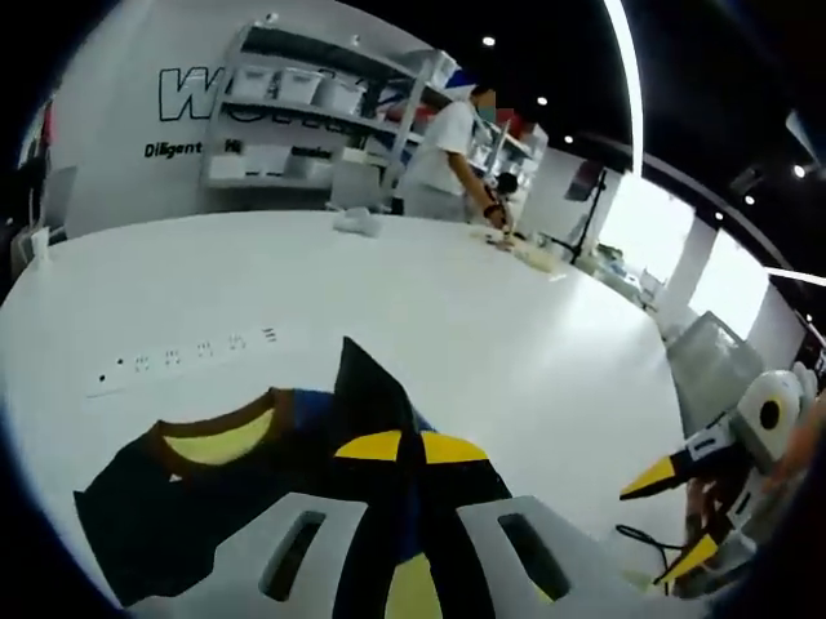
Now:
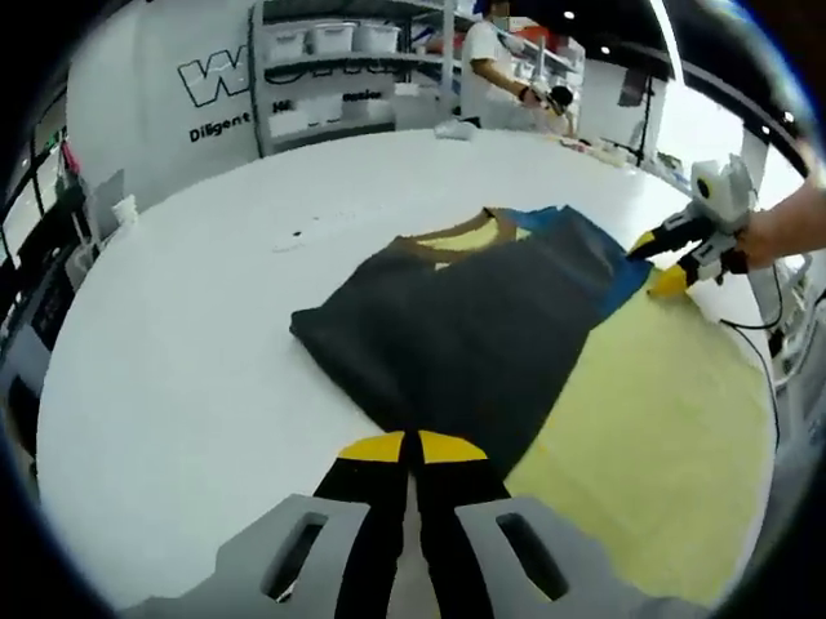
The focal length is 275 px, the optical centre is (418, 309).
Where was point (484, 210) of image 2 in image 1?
[268, 393]
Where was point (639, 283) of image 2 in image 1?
hidden
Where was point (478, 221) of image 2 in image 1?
[249, 411]
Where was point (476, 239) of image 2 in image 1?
[231, 443]
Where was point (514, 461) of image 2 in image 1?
out of view
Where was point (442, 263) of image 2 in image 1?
[176, 475]
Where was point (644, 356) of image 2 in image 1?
out of view
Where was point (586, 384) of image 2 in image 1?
out of view
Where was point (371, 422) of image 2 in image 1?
out of view
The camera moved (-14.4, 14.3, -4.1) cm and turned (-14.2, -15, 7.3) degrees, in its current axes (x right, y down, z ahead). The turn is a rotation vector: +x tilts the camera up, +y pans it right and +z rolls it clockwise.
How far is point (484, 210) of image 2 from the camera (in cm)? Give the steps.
In image 1: (268, 393)
Lens distortion: too large to triangulate
Depth ≈ 30.0 cm
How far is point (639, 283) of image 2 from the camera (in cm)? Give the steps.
In image 1: hidden, so can't triangulate
Depth ≈ 21.8 cm
